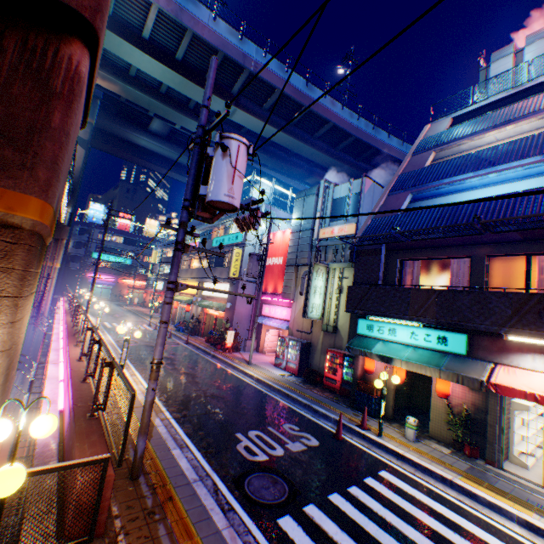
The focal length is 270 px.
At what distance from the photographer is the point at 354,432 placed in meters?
9.98

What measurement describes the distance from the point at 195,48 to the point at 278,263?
65.6 ft

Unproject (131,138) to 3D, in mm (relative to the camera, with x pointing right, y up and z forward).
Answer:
(-19944, 18859, 38562)

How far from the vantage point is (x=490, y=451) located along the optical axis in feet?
28.4

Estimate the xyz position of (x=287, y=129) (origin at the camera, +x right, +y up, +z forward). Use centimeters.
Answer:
(178, 1613, 3081)

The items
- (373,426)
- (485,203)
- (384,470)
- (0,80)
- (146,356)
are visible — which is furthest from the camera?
(146,356)

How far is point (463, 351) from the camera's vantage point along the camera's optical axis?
936 cm

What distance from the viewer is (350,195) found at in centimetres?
1697

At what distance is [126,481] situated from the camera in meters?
5.63

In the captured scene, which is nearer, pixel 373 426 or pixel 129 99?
pixel 373 426

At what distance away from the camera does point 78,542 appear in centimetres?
388

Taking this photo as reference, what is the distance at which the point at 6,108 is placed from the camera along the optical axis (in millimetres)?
3893

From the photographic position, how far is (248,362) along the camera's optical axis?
696 inches

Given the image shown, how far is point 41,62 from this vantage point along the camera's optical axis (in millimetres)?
4129

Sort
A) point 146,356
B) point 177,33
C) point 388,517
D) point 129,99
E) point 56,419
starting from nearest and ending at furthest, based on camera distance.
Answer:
point 56,419 → point 388,517 → point 146,356 → point 177,33 → point 129,99

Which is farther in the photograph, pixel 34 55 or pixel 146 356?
pixel 146 356

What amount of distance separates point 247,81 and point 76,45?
1033 inches

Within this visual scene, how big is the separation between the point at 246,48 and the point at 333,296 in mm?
23541

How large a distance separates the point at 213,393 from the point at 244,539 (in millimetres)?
7440

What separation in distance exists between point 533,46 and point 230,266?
21843 millimetres

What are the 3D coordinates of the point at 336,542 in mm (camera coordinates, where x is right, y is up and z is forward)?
(1212, -5113, 5137)

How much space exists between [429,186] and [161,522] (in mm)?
14582

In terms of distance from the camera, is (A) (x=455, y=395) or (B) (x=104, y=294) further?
(B) (x=104, y=294)
